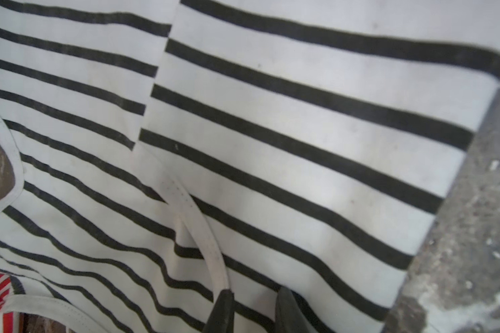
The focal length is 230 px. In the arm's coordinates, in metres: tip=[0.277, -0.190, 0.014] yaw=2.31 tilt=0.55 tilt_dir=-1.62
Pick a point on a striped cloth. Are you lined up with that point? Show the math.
Striped cloth: at (319, 83)
Where the gripper would land: (258, 296)
Error right in the picture ≈ 0.025 m
Error up in the picture ≈ 0.081 m
Picture right, in the arm's axes = (cos(yaw), sin(yaw)) = (cos(2.31), sin(2.31)) = (-0.674, 0.739)
Picture up, in the arm's axes = (-sin(yaw), cos(yaw)) = (-0.739, -0.674)
Move = error right * picture right + error up * picture up = 0.025 * (-0.674, 0.739) + 0.081 * (-0.739, -0.674) = (-0.077, -0.036) m
New position = tip + move = (0.277, -0.190) + (-0.077, -0.036) = (0.200, -0.226) m
Length of the move = sqrt((-0.077)^2 + (-0.036)^2) = 0.085 m
Lined up (within 0.02 m)? 0.085 >= 0.02, so no
